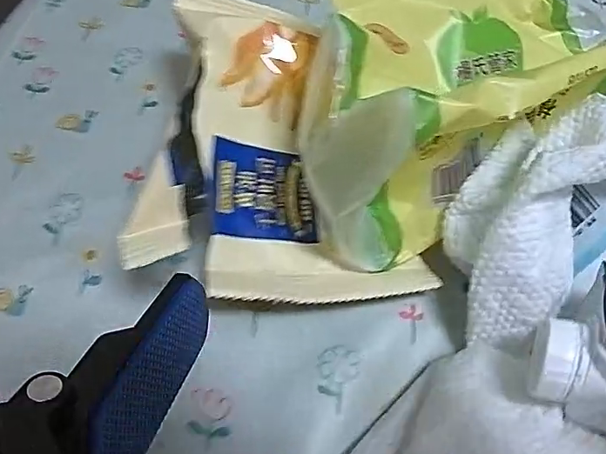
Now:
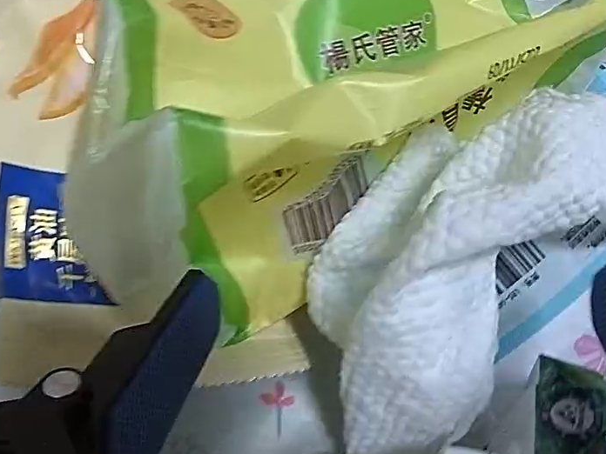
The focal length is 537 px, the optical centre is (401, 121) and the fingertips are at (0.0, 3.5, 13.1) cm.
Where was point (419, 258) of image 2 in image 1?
[533, 187]
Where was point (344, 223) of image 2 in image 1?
[469, 182]
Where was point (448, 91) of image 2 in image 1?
[542, 93]
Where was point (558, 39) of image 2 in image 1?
out of view
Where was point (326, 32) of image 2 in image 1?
[456, 54]
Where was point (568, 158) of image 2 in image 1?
out of view
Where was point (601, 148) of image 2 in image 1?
out of view
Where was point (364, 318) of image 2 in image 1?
[494, 232]
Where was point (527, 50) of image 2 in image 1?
[590, 67]
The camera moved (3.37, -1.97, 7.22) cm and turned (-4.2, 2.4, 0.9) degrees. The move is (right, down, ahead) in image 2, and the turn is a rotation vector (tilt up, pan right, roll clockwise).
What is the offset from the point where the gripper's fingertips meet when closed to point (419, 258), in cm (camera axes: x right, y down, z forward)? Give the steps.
Match in image 1: (533, 187)
Lens distortion: small
With the camera's turn undone = (533, 187) rotated by (4.2, -2.4, -0.9) degrees = (509, 145)
Parallax in y = 145 - 258 = -113 px
Pixels from centre = 145 - 121 = 24 px
Depth = (focal length * move down - pixels from centre * move ahead) / parallax = (537 * (-1.97) - 24 * 7.22) / (-113) = (-1057.89 - 173.28) / (-113) = -1231.17 / (-113) = 10.9 cm
Right of the camera = (x - centre x) * depth / focal length = (419 - 401) * 10.9 / 537 = 0.4 cm
Down from the camera = (y - centre y) * depth / focal length = (258 - 121) * 10.9 / 537 = 2.8 cm
From the fingertips = (right, down, depth) - fingertips = (0.4, 2.8, 10.9) - (0.0, 3.5, 13.1) = (0.4, -0.7, -2.2) cm
Is that point where the fingertips would close? maybe
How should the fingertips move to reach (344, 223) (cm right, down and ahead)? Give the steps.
Match in image 1: (469, 182)
Lens distortion: small
With the camera's turn undone = (469, 182) rotated by (4.2, -2.4, -0.9) degrees = (447, 141)
Parallax in x = 447 - 344 = 103 px
Pixels from centre = 447 - 401 = 46 px
Depth = (focal length * move right - pixels from centre * move ahead) / parallax = (537 * 3.37 - 46 * 7.22) / 103 = (1809.69 - 332.12) / 103 = 1477.57 / 103 = 14.3 cm
Right of the camera = (x - centre x) * depth / focal length = (344 - 401) * 14.3 / 537 = -1.5 cm
Down from the camera = (y - centre y) * depth / focal length = (223 - 121) * 14.3 / 537 = 2.7 cm
From the fingertips = (right, down, depth) - fingertips = (-1.5, 2.7, 14.3) - (0.0, 3.5, 13.1) = (-1.5, -0.8, 1.2) cm
Is that point where the fingertips would close? no
